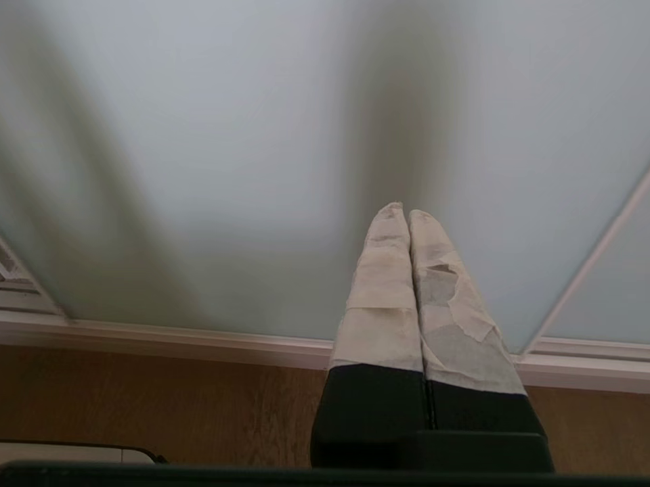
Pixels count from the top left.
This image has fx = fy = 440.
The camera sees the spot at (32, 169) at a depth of 54.9 centimeters.
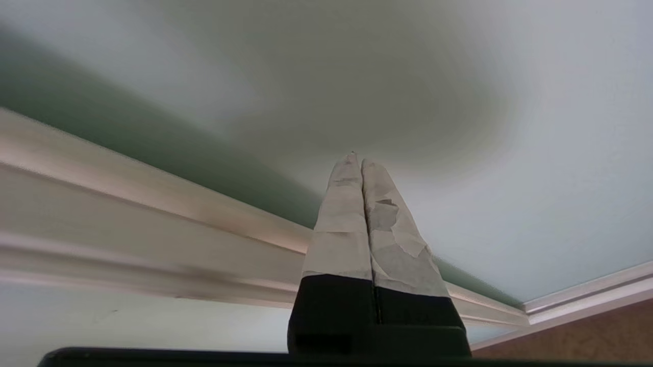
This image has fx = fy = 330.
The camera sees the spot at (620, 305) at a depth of 62.7 centimeters.
